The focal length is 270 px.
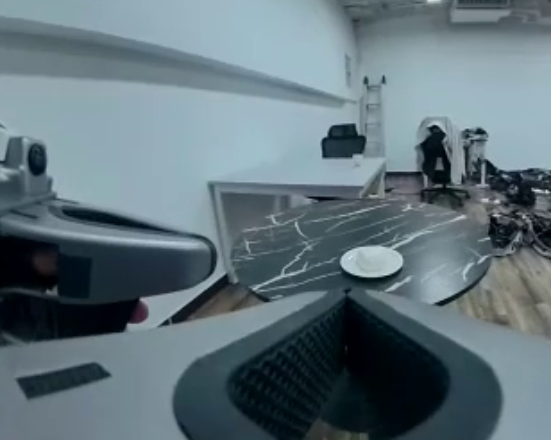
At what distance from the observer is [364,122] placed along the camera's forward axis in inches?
177.11

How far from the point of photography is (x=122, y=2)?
867 mm

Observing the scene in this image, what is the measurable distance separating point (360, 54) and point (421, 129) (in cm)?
261.5

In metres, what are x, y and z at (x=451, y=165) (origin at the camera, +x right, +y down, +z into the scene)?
(1.871, -0.521, 2.452)

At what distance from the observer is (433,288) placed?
51.2cm

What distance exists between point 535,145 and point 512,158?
48.5 centimetres

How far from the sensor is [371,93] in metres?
4.277

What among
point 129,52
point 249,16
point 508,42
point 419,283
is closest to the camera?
point 419,283

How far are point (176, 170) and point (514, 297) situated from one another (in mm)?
2107

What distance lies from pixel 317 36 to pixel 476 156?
9.070 ft

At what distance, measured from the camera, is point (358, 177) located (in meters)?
1.443

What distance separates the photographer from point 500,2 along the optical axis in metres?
2.236

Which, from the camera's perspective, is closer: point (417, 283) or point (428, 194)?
point (417, 283)

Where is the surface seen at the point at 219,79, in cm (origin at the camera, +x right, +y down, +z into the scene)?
(-41.6, -90.8, 168.4)

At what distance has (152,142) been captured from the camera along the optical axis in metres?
1.359

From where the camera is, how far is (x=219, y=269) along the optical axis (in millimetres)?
1898

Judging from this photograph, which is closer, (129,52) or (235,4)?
(129,52)

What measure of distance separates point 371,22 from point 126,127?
4792 mm

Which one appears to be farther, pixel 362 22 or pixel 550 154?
pixel 362 22

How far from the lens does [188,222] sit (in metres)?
1.643

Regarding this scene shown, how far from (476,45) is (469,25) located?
0.397 m

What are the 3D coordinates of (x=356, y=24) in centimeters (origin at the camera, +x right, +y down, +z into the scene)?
(137.2, -363.6, 401.7)

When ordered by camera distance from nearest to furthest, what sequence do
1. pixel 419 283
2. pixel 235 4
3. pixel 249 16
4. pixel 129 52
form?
pixel 419 283 < pixel 129 52 < pixel 235 4 < pixel 249 16
